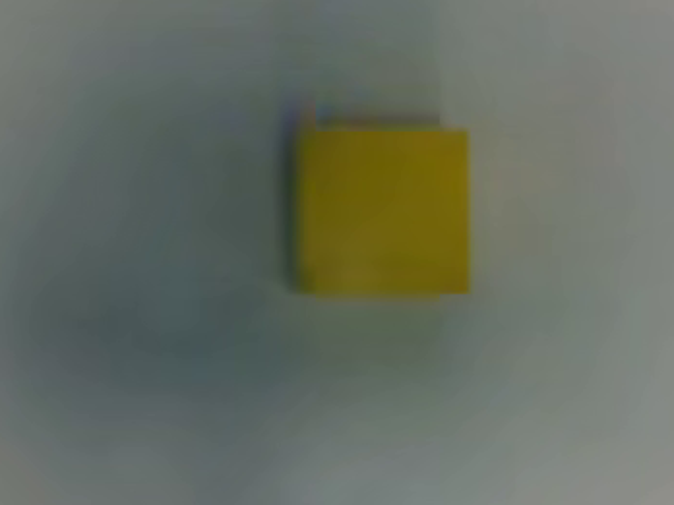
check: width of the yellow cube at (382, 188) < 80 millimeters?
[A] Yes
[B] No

A

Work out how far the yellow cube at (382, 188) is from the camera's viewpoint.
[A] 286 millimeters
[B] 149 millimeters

A

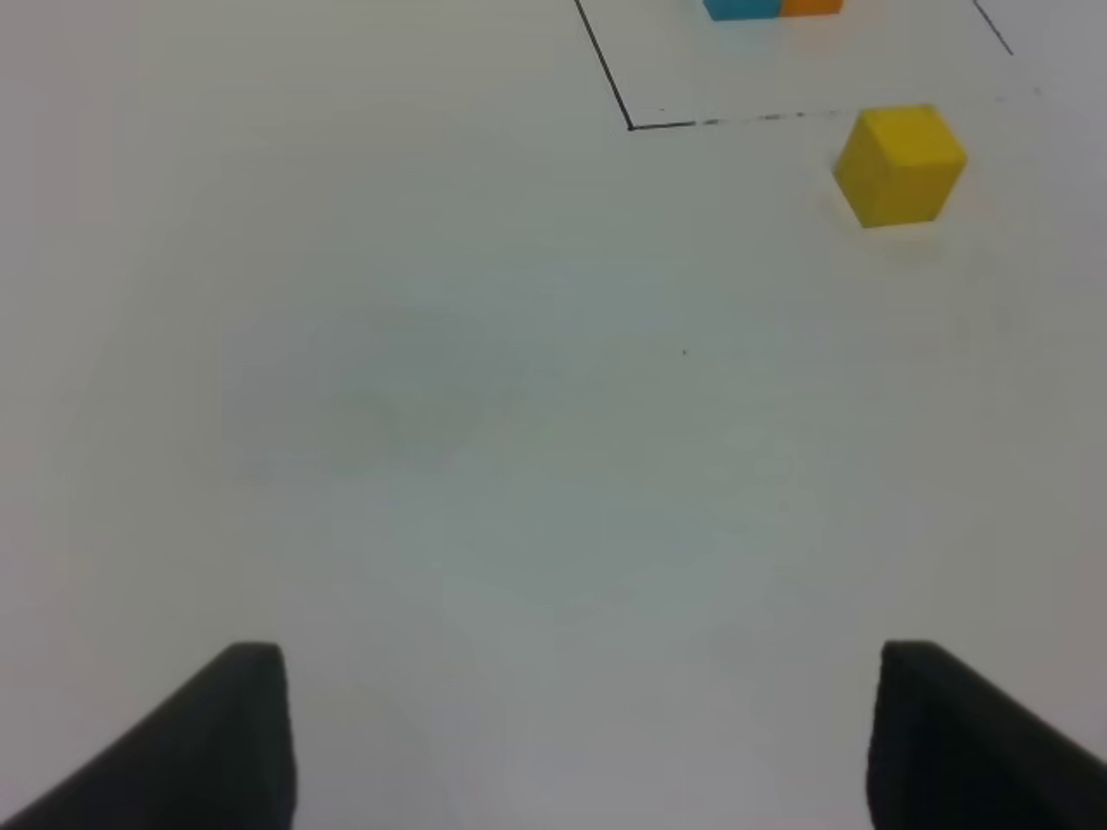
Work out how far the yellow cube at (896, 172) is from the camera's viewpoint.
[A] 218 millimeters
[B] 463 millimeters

B

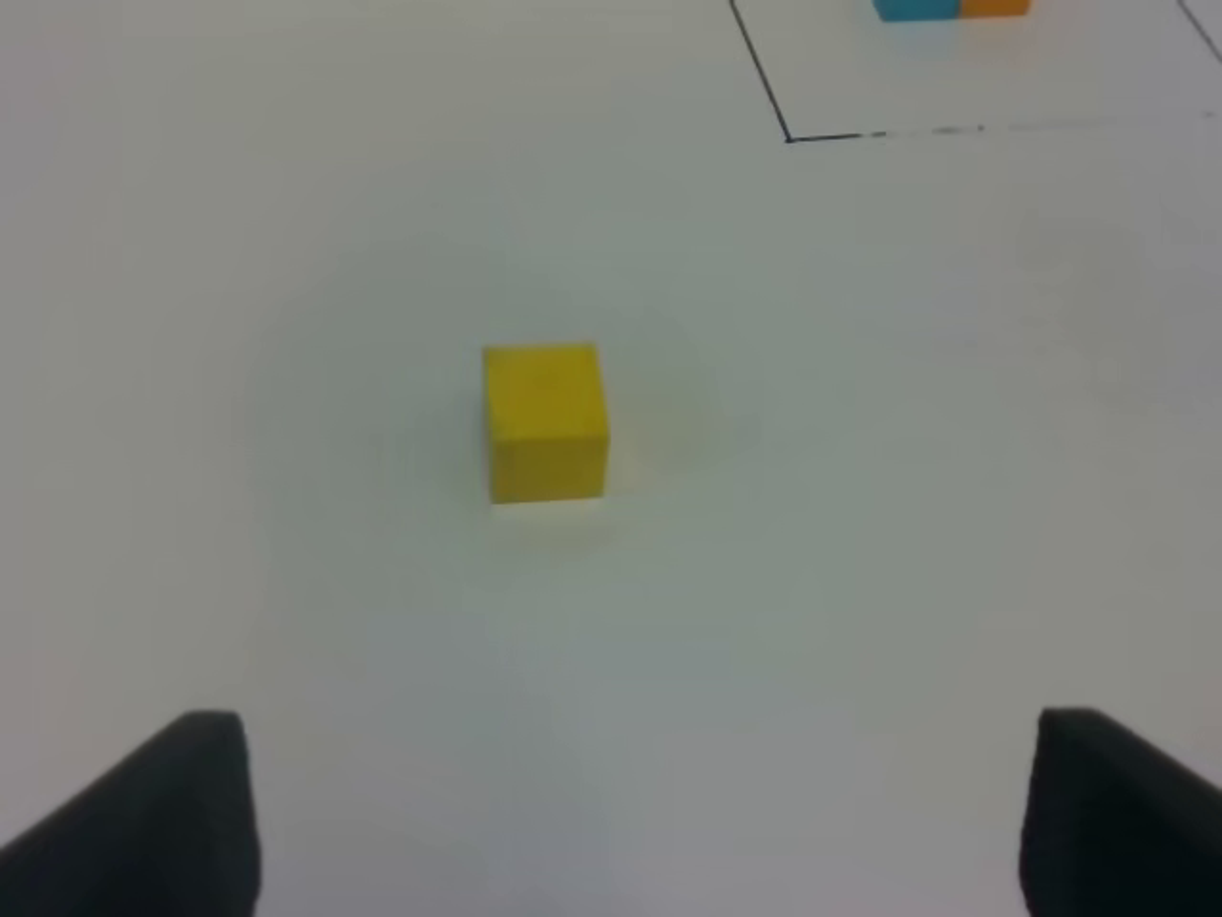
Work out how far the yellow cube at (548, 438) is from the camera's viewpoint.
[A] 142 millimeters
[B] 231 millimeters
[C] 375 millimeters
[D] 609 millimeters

C

